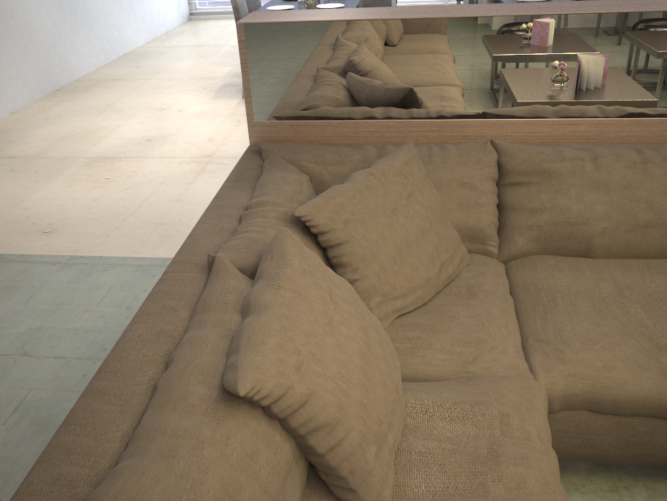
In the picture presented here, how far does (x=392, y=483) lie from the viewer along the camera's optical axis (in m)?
1.07

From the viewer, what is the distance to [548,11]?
1.72 meters

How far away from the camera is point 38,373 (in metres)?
1.98

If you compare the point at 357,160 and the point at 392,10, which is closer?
the point at 357,160

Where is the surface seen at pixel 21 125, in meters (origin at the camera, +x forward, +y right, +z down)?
(4.30, -2.29, -0.92)

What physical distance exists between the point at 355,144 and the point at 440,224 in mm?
475

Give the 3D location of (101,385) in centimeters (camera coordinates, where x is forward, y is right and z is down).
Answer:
(101, -39, 22)

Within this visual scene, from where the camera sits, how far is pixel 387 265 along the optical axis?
146cm

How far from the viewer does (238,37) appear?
72.3 inches

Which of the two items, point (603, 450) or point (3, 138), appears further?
point (3, 138)

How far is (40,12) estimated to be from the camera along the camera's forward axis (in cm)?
485

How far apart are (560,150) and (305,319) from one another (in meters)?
1.02

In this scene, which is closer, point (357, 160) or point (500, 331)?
point (500, 331)

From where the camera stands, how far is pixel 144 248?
265 cm

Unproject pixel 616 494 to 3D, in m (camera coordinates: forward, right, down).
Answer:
(1.51, 0.69, 0.59)

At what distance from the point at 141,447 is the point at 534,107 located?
1.52 metres

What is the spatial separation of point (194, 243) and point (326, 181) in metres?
0.48

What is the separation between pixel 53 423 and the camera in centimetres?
179

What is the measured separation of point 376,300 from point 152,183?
86.1 inches

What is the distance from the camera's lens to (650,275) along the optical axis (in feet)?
5.26

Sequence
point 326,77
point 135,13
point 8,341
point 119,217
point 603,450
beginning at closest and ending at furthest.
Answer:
point 603,450
point 326,77
point 8,341
point 119,217
point 135,13

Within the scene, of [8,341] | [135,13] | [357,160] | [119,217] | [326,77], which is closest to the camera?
[357,160]

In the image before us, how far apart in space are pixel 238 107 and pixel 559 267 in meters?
3.30
